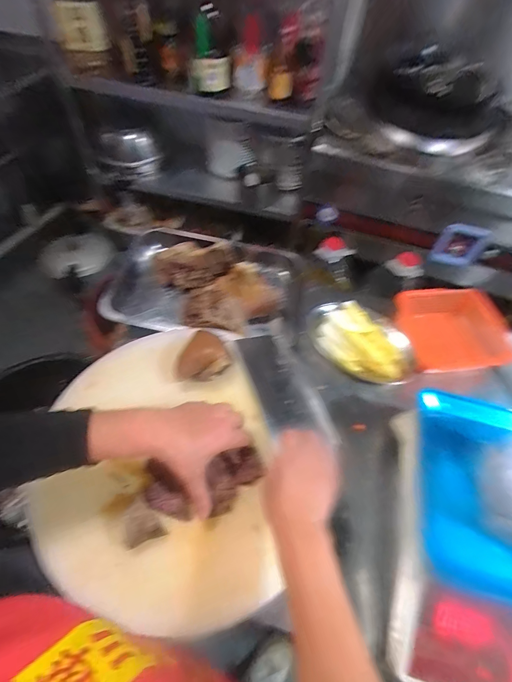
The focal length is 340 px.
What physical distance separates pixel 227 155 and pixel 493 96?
3.306 feet

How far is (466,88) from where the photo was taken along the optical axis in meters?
1.25

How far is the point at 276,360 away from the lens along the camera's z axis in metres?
0.55

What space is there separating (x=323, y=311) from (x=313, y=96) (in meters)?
0.99

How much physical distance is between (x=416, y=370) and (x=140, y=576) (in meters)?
0.54

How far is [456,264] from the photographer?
4.456ft

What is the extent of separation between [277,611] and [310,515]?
17.6 cm

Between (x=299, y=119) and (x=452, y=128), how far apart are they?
0.60m

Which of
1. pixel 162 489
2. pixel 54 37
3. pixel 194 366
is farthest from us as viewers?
pixel 54 37

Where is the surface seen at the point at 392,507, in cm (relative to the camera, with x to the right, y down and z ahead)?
(20.6, 25.2, 52.0)

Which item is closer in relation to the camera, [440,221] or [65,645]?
[65,645]

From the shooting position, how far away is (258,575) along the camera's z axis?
0.38 meters

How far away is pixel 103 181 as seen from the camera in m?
1.68

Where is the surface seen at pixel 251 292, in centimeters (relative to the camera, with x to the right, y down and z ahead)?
(-0.9, -9.4, 67.1)

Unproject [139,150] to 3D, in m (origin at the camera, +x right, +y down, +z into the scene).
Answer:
(-0.509, -0.833, 1.505)

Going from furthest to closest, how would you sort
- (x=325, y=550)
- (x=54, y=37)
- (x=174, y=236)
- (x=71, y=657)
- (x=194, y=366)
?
(x=54, y=37), (x=174, y=236), (x=194, y=366), (x=325, y=550), (x=71, y=657)

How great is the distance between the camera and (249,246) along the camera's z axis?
752mm

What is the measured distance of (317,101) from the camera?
122.8 centimetres

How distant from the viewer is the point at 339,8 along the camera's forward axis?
1.10 metres

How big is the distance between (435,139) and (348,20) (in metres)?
0.65

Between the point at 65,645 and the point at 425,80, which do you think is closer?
the point at 65,645

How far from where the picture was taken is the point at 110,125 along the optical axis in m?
1.49

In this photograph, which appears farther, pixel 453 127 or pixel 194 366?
pixel 453 127
